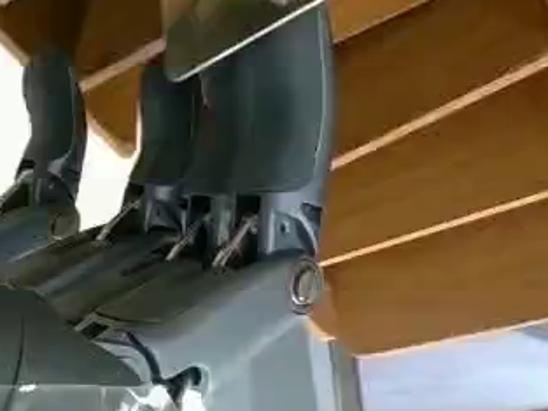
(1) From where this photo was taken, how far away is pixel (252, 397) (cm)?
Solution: Around 144.2 cm
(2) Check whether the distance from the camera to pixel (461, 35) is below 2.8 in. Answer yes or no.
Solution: No
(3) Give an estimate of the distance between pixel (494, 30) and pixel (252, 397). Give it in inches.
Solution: Around 53.1 in
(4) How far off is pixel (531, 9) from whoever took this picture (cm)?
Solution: Around 14.9 cm
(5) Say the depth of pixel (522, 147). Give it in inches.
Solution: Around 6.9 in
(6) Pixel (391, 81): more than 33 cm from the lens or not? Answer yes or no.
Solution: No
